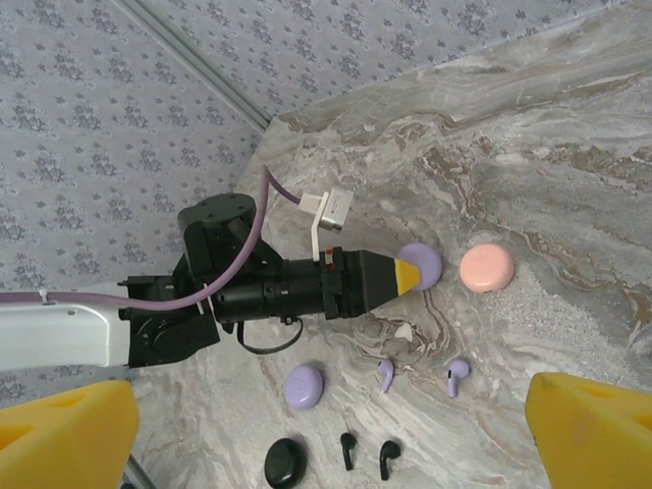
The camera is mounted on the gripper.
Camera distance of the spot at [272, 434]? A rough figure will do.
That's 18 inches.
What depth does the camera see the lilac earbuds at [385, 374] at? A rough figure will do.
Roughly 16 inches from the viewpoint.
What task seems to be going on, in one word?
Grasping
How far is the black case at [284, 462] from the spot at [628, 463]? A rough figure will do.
16 inches or so.
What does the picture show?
A black and white robot arm reaches over a marble-patterned surface with small rounded cases and loose earbuds on it.
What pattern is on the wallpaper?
Floral
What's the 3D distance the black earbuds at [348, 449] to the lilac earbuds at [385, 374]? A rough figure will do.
Roughly 3 inches in a straight line.
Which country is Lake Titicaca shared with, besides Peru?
Bolivia
